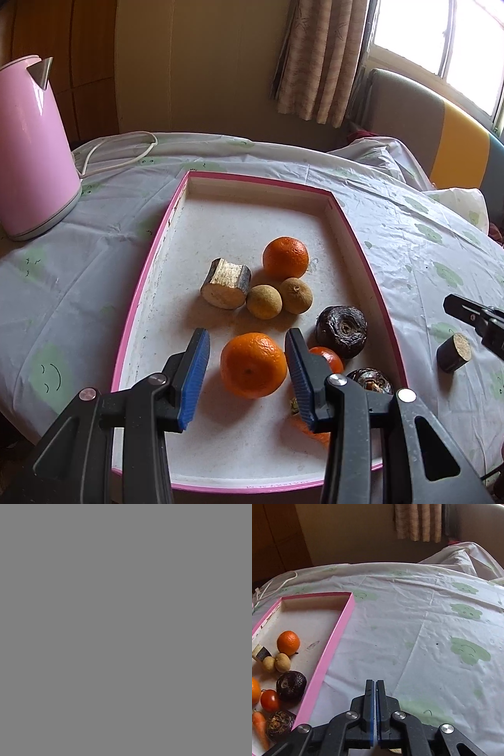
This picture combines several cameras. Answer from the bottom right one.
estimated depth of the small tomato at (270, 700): 14.0 cm
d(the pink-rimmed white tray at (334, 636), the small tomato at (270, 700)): 12.5 cm
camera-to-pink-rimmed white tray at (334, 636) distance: 21.3 cm
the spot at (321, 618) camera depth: 28.0 cm
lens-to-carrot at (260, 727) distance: 11.7 cm
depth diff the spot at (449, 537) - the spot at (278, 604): 53.5 cm
